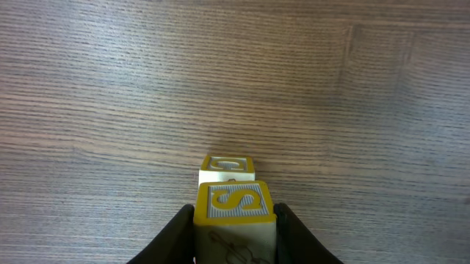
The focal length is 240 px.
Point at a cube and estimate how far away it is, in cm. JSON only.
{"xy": [233, 221], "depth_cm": 8.0}
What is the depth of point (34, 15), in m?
0.139
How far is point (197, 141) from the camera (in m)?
0.153
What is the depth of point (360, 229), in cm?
16.6
